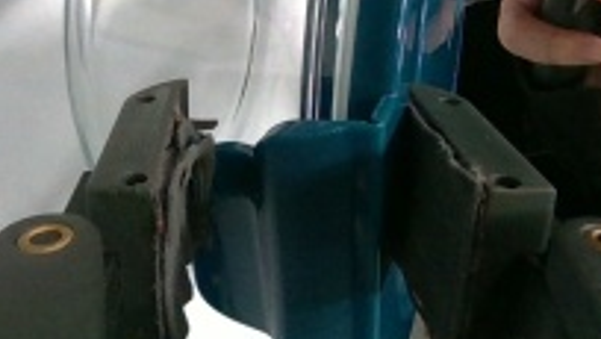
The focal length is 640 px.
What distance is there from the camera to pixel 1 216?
0.19 m

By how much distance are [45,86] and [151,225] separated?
164 mm

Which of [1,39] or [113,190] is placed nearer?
[113,190]

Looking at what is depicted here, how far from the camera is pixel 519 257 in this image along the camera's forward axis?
0.07m

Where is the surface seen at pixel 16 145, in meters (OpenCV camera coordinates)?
(-0.093, -0.007, 0.200)

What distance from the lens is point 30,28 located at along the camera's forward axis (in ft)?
0.73

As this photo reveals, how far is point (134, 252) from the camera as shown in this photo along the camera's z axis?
0.08 metres

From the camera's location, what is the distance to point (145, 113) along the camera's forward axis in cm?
9.5

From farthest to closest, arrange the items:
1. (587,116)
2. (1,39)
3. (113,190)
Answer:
(587,116), (1,39), (113,190)

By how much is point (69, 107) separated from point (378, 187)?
0.16 m

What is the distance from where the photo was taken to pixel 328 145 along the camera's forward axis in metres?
0.09

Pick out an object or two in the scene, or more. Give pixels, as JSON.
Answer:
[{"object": "clear glass bowl", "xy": [198, 13]}]

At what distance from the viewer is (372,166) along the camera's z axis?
92 millimetres

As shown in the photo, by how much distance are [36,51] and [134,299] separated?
172mm

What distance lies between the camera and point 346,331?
10.6cm

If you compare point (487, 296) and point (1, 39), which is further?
point (1, 39)

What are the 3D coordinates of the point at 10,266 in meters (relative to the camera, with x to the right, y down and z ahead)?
(-0.030, 0.010, 0.063)
